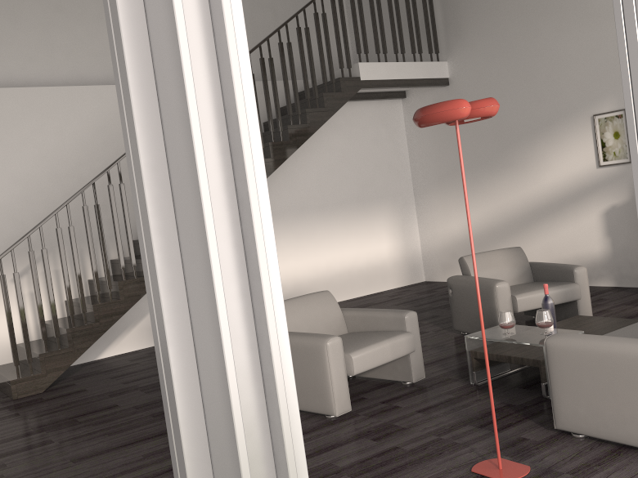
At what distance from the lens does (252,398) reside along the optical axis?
1421 mm

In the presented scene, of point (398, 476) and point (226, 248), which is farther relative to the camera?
point (398, 476)

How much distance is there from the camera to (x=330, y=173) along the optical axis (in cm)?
977

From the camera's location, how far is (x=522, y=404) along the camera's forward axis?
447cm

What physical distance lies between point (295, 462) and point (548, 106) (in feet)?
25.4

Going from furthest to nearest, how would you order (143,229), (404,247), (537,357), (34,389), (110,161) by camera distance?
1. (404,247)
2. (110,161)
3. (34,389)
4. (537,357)
5. (143,229)

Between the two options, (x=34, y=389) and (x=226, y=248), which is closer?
(x=226, y=248)

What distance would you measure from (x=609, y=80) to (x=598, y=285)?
90.1 inches

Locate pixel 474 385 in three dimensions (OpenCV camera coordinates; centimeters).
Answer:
(108, 101, 502)

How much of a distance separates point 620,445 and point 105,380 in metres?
4.77

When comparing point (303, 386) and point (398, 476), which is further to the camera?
point (303, 386)

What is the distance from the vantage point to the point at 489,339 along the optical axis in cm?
483

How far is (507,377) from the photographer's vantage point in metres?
5.09

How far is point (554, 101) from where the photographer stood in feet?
27.4

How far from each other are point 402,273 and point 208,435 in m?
9.09

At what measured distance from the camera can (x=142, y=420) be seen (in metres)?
5.29

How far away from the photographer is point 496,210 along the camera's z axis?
30.7 feet

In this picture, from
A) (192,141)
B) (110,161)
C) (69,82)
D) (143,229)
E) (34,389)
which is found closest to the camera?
(192,141)

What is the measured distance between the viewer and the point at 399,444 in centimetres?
409

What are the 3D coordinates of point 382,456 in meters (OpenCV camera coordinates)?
(0.34, 1.18, 3.93)

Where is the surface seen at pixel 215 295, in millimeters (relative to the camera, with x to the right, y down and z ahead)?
(-190, 103, 1331)

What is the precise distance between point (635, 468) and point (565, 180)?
18.1 ft

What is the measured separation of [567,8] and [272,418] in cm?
779
